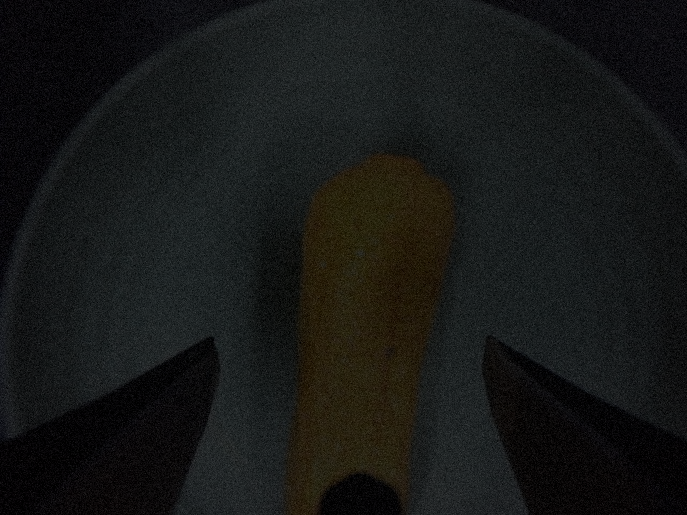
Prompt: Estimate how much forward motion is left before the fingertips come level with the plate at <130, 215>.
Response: 2.3 cm

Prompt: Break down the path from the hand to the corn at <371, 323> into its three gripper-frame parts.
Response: right by 0.5 cm, up by 1.5 cm, back by 1.3 cm

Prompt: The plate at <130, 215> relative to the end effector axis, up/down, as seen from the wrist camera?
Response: up by 3.2 cm

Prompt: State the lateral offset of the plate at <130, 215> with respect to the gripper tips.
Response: left by 6.5 cm

